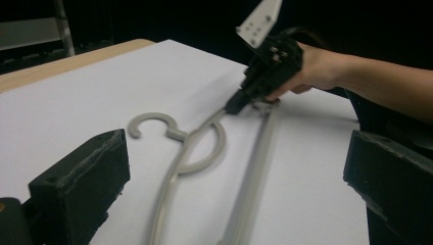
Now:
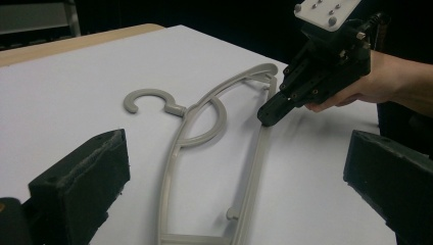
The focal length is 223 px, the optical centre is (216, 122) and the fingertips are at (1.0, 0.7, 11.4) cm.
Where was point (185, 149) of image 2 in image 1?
[182, 177]
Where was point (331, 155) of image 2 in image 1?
[323, 156]
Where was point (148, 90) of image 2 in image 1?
[151, 114]
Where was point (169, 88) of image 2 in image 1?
[170, 111]
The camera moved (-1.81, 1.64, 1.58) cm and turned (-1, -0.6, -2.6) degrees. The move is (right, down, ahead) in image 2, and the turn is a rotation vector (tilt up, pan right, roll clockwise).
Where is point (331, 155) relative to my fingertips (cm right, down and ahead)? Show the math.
In image 1: (323, 156)
Lens distortion: small
With the camera's turn undone = (323, 156) rotated by (1, 0.6, 2.6) degrees = (324, 157)
Shift in x = 324 - 331 = -7 px, too small to triangulate
Depth by eye: about 29.0 cm
Right of the camera = (x - centre x) * depth / focal length = (331 - 216) * 29.0 / 223 = 15.0 cm
Down from the camera = (y - centre y) * depth / focal length = (155 - 122) * 29.0 / 223 = 4.3 cm
Offset = (right, down, depth) - fingertips = (15.0, 4.3, 29.0) - (1.0, 0.7, 11.4) = (14.0, 3.6, 17.6) cm
Between the fingers? no
